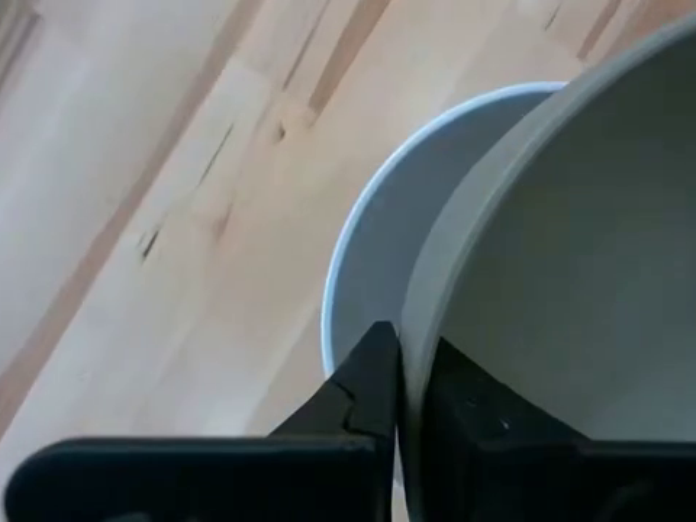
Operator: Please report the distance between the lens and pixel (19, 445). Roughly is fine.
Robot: about 20 centimeters
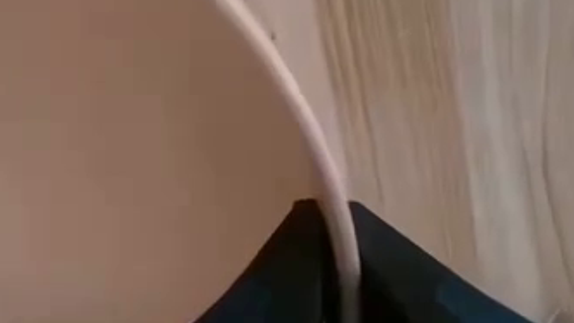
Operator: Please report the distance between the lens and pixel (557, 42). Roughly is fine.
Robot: about 16 centimeters
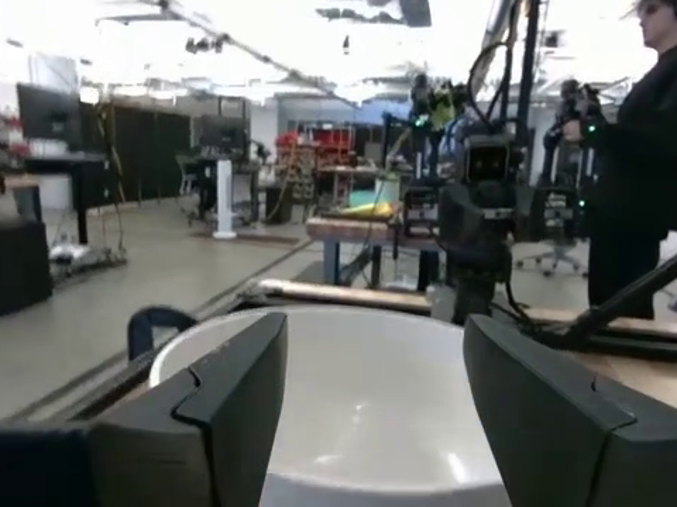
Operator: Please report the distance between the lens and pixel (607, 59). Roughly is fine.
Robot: about 451 centimeters
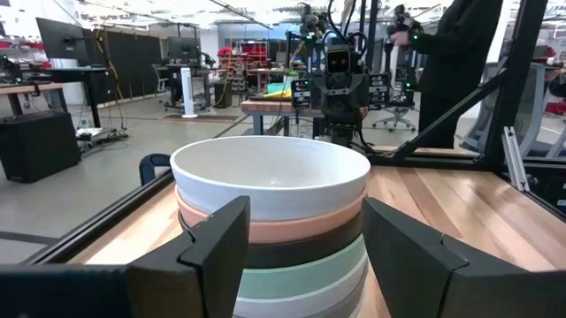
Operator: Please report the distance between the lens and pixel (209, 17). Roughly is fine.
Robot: about 528 centimeters
